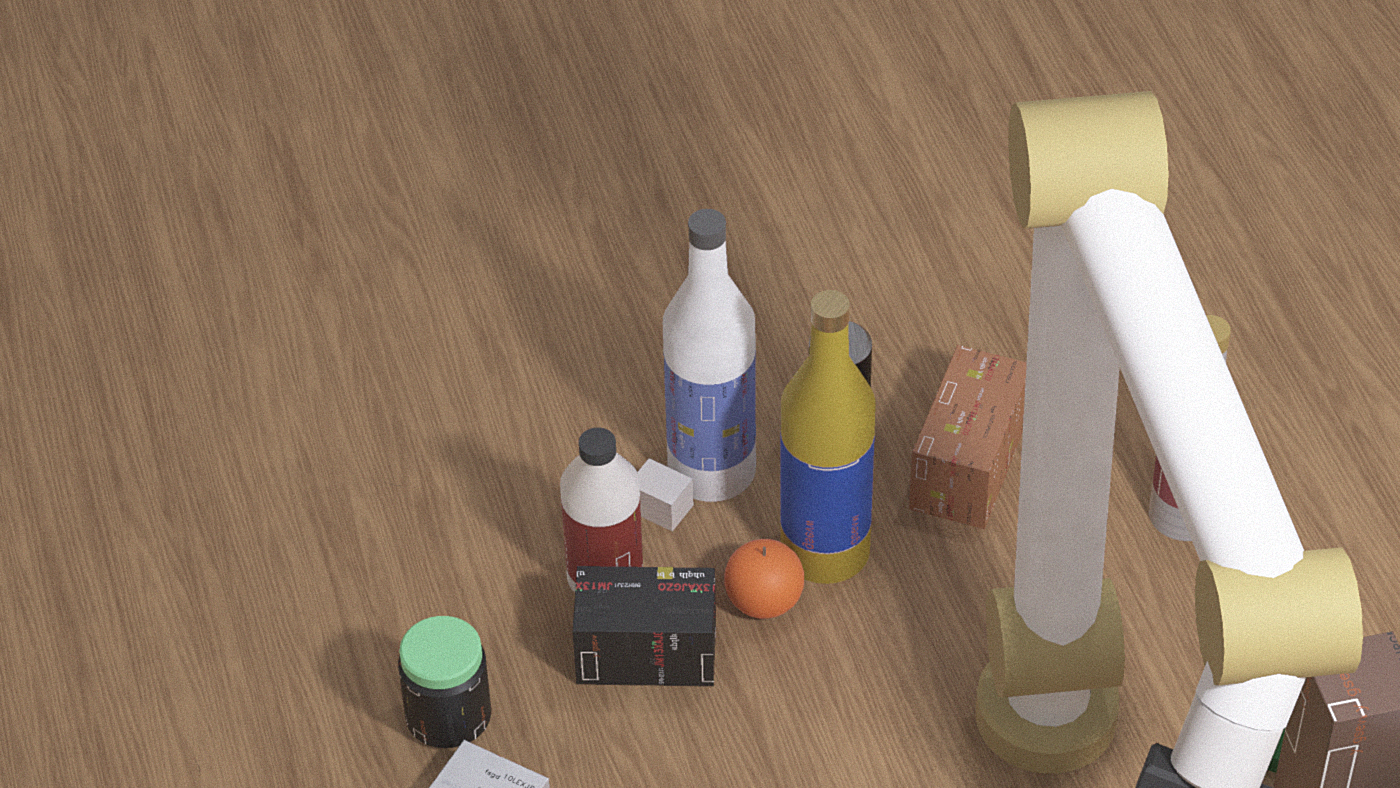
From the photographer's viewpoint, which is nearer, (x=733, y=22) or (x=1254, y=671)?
(x=1254, y=671)

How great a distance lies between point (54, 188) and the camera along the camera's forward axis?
3.056 meters

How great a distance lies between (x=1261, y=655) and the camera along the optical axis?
2.173m

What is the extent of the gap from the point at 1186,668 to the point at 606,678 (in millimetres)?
474

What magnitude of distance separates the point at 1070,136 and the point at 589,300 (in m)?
0.839

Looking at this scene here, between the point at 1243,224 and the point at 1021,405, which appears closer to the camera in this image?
the point at 1021,405

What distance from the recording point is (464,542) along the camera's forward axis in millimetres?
2763

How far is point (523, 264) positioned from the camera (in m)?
2.980

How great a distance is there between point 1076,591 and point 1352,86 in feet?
2.809

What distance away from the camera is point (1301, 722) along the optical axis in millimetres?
2463

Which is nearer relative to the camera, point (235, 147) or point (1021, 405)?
point (1021, 405)

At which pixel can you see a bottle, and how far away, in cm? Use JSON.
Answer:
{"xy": [600, 507], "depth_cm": 262.7}

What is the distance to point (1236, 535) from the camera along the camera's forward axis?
218.2 centimetres

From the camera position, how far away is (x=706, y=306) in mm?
2632

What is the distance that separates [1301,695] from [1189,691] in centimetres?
20.4

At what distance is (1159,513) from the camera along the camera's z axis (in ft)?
9.005

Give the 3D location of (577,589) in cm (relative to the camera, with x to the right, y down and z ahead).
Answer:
(-9.9, 15.8, 263.5)

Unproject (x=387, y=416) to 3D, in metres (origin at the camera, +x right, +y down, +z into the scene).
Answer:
(-0.274, 0.020, 2.859)
